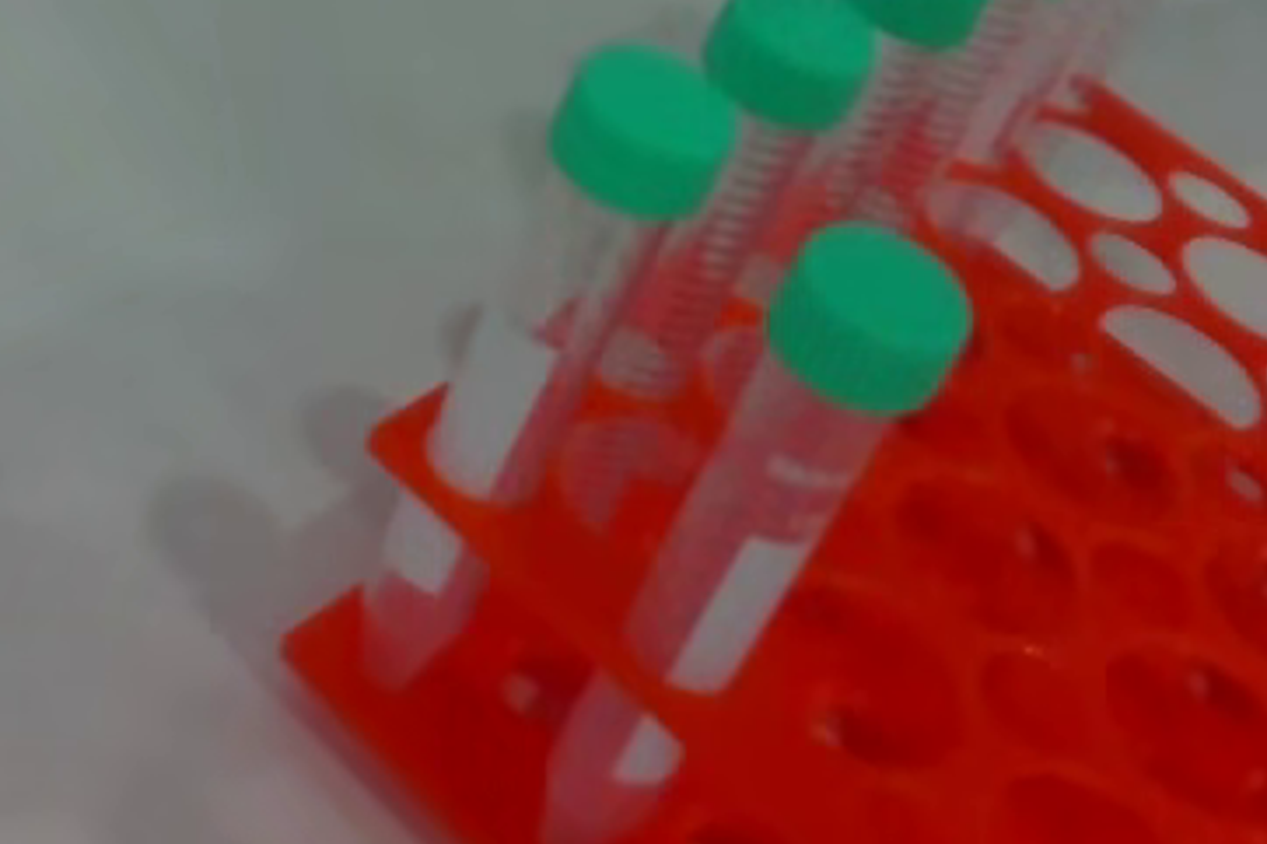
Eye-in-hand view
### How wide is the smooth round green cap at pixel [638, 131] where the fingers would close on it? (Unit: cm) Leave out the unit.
1.9

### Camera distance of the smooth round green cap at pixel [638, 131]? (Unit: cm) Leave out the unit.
23.9

